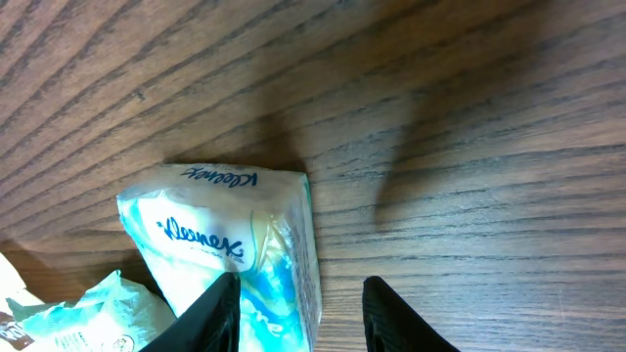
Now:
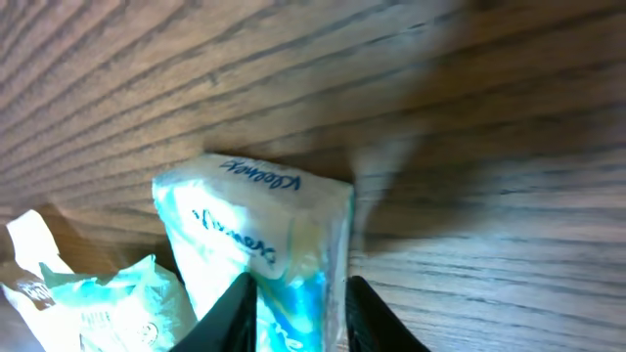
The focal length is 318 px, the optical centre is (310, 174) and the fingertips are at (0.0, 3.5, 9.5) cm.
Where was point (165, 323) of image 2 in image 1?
[140, 333]
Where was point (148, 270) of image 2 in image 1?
[114, 285]
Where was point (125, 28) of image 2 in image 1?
[48, 59]
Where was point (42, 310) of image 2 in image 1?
[21, 349]
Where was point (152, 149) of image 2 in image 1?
[98, 169]
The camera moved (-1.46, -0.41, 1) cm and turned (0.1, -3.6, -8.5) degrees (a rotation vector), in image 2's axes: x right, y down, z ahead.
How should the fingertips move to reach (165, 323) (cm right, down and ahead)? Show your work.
Same point in image 1: (140, 333)
Lens distortion: small
Without the rotation = (140, 333) rotated by (-0.1, 3.6, 8.5) degrees = (144, 304)
Shift in x = 144 − 165 = -21 px
Pixels from centre = 144 − 310 = -166 px
Depth = (focal length × move right − pixels from centre × move ahead) / shift = (318 × (-1.46) − (-166) × 1) / (-21) = (-464.28 − (-166)) / (-21) = -298.28 / (-21) = 14.2 cm
Right of the camera = (x − centre x) × depth / focal length = (165 − 310) × 14.2 / 318 = -6.5 cm
Down from the camera = (y − centre y) × depth / focal length = (323 − 174) × 14.2 / 318 = 6.7 cm
From the fingertips = (right, down, depth) − fingertips = (-6.5, 6.7, 14.2) − (0.0, 3.5, 9.5) = (-6.5, 3.2, 4.7) cm
Between the fingers? no
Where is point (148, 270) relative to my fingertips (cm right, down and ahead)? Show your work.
Same point in image 1: (114, 285)
Lens distortion: small
Without the rotation = (114, 285) rotated by (-0.1, 3.6, 8.5) degrees = (127, 254)
Shift in x = 127 − 148 = -21 px
Pixels from centre = 127 − 310 = -183 px
Depth = (focal length × move right − pixels from centre × move ahead) / shift = (318 × (-1.46) − (-183) × 1) / (-21) = (-464.28 − (-183)) / (-21) = -281.28 / (-21) = 13.4 cm
Right of the camera = (x − centre x) × depth / focal length = (148 − 310) × 13.4 / 318 = -6.8 cm
Down from the camera = (y − centre y) × depth / focal length = (270 − 174) × 13.4 / 318 = 4.0 cm
From the fingertips = (right, down, depth) − fingertips = (-6.8, 4.0, 13.4) − (0.0, 3.5, 9.5) = (-6.8, 0.5, 3.9) cm
Between the fingers? no
